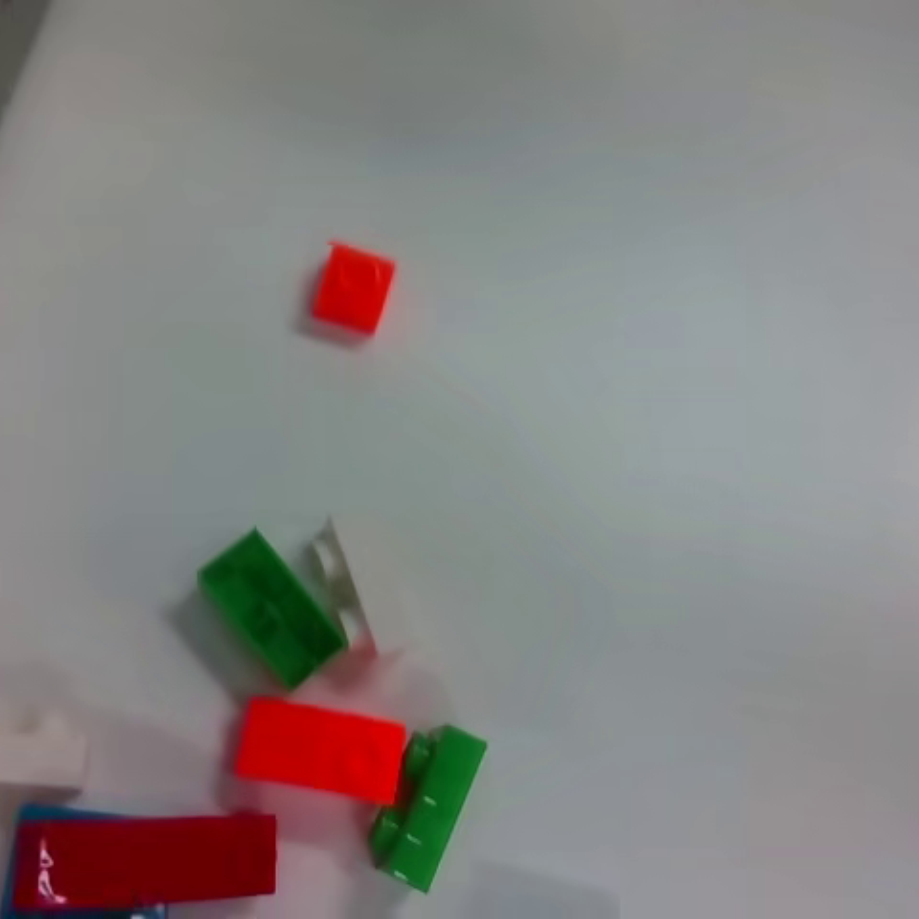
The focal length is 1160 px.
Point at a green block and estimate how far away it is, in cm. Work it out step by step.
Location: (427, 803)
Opposite edges: (392, 876), (454, 728)
Apparent size = √((454 − 392)² + (876 − 728)²) = 160 px
Physical size ≈ 3.1 cm
Distance = focal length × physical size ÷ apparent size = 1160 × 3.1 ÷ 160 = 22.5 cm
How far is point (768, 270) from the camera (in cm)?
29.4
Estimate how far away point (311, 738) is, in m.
0.234
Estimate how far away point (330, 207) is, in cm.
28.1
